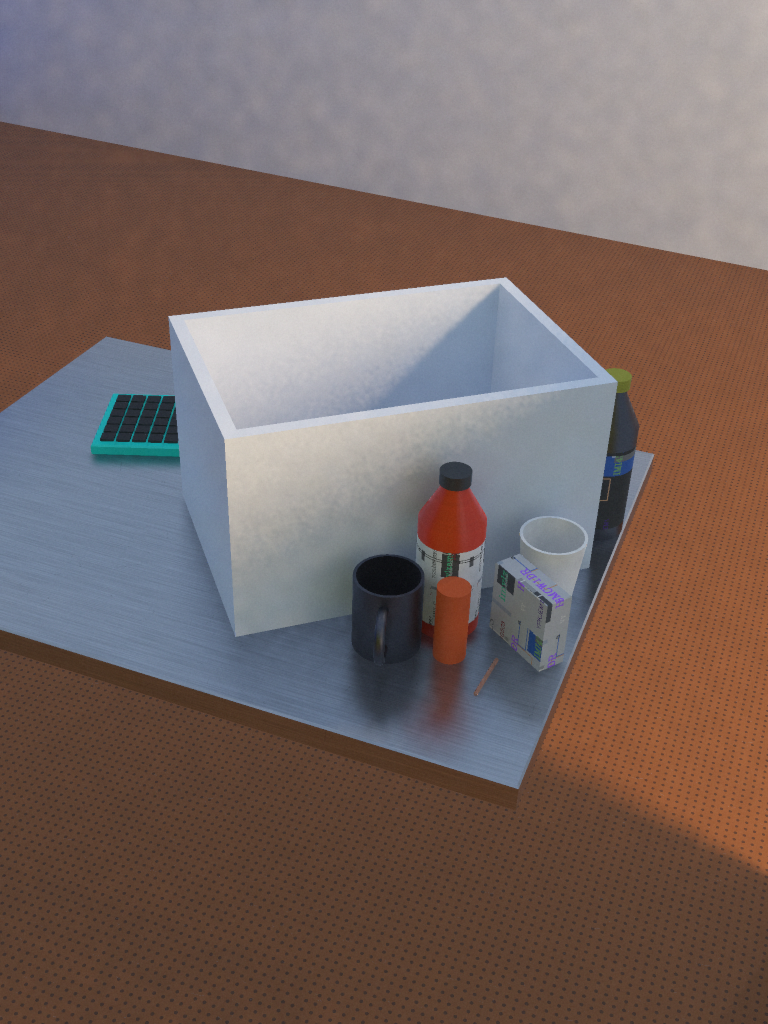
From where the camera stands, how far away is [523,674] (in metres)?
1.106

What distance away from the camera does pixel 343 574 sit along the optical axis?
1.142m

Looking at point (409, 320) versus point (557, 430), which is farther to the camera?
point (409, 320)

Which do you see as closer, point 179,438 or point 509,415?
point 509,415

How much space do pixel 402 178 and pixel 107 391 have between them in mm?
2844

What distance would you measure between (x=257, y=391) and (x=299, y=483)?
0.820ft

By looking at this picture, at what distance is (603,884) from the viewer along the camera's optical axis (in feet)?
5.749

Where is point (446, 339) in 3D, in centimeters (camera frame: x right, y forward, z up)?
(7.0, 132.9, 19.4)

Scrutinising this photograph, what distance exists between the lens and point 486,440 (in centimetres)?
111.1

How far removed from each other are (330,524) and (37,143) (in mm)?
4021

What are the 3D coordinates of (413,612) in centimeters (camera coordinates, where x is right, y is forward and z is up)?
(2.7, 109.0, -9.3)

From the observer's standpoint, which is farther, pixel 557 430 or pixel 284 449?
pixel 557 430

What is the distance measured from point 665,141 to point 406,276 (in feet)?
3.018

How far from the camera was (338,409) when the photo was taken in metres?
1.332

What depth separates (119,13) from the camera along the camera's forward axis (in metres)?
4.345

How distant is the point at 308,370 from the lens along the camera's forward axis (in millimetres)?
1292

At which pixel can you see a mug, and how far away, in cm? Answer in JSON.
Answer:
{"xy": [383, 616], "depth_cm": 106.1}

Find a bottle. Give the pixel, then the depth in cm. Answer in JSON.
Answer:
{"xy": [451, 540], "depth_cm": 107.9}

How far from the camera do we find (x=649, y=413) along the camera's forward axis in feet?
9.681
